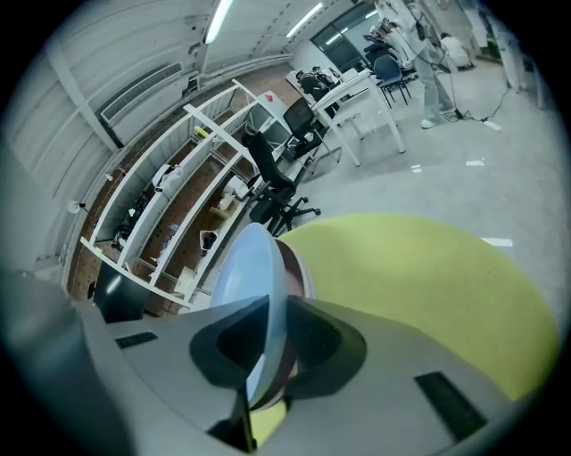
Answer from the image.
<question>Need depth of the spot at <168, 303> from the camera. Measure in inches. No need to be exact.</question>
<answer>61 in.</answer>
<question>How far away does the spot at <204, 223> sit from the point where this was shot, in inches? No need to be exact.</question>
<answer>75 in.</answer>
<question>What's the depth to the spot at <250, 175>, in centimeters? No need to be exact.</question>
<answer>222 cm.</answer>
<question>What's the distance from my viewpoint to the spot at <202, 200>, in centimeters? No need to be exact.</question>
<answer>135 cm.</answer>
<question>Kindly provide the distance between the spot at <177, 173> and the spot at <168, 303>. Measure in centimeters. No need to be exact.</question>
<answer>190 cm.</answer>
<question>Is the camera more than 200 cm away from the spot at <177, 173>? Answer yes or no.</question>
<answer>No.</answer>
